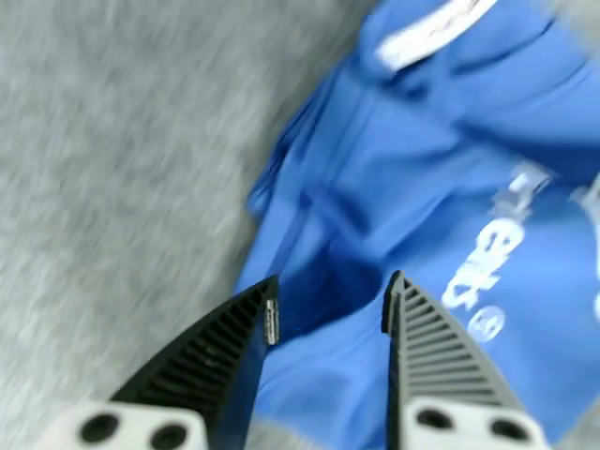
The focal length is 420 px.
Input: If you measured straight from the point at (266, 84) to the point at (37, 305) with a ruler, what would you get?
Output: Close to 14.9 cm.
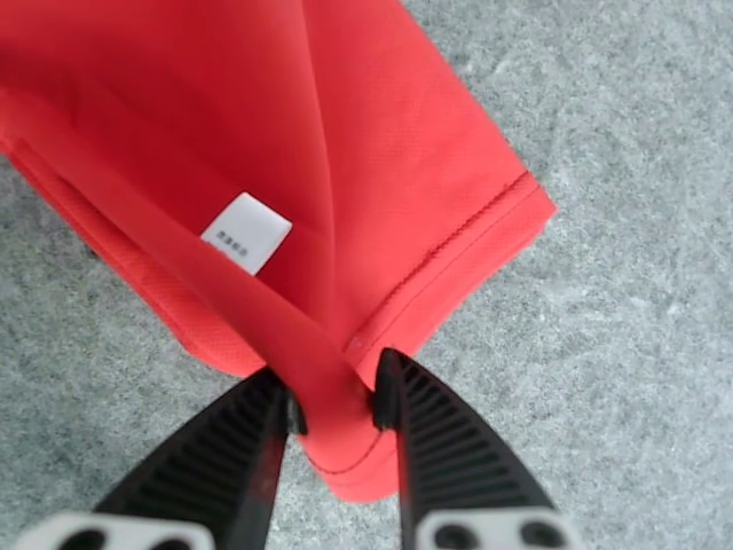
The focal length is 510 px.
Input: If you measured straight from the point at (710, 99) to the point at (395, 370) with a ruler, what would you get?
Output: Close to 19.6 cm.
